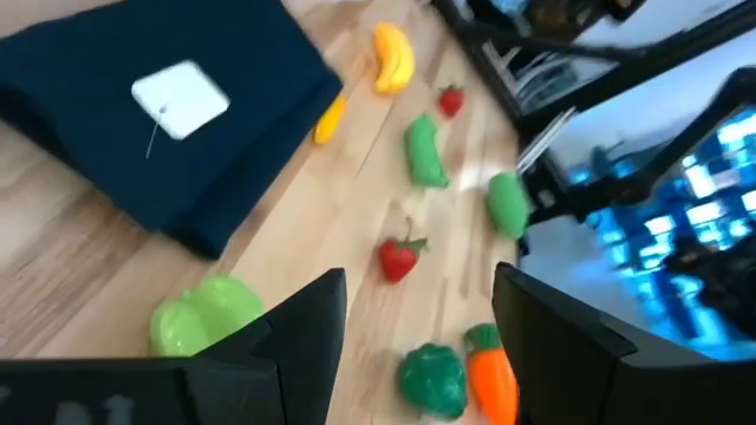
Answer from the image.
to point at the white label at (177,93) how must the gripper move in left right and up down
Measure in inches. 5.0 inches to the left, then 1.9 inches up
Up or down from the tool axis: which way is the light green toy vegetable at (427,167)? down
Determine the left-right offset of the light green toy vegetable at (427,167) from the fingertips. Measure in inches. 1.3 inches to the right
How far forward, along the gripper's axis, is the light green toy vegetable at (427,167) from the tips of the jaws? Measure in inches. 11.0 inches
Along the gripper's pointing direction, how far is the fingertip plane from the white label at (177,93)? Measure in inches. 5.1 inches
